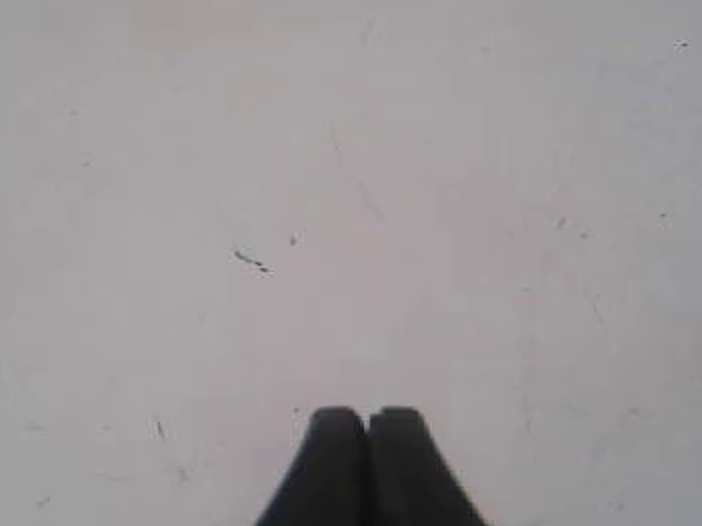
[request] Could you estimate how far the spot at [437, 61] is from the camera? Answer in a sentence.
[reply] Seen from the camera, the spot at [437, 61] lies at a depth of 40.4 centimetres.
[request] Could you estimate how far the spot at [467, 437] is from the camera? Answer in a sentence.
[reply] Seen from the camera, the spot at [467, 437] lies at a depth of 27.0 centimetres.
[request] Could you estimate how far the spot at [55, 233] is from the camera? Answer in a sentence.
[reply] Seen from the camera, the spot at [55, 233] lies at a depth of 32.2 centimetres.
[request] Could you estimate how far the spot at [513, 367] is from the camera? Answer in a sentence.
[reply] Seen from the camera, the spot at [513, 367] lies at a depth of 28.9 centimetres.
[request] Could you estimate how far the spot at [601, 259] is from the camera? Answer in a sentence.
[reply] Seen from the camera, the spot at [601, 259] lies at a depth of 32.4 centimetres.
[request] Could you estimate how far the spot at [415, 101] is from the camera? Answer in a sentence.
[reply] Seen from the camera, the spot at [415, 101] lies at a depth of 38.3 centimetres.
